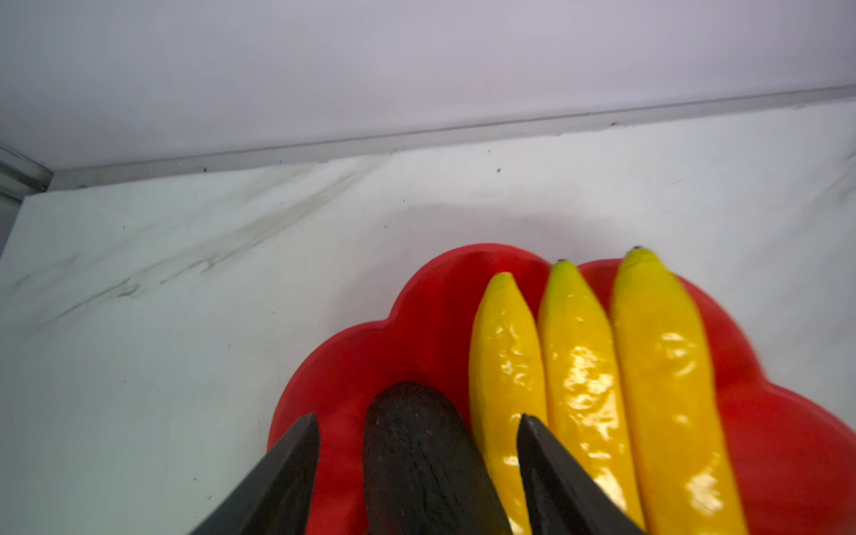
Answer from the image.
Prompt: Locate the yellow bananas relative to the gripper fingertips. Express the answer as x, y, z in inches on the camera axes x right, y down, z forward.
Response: (2.6, -0.5, 1.2)

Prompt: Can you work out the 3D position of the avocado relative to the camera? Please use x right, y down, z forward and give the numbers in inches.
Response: (-0.1, 2.8, 4.7)

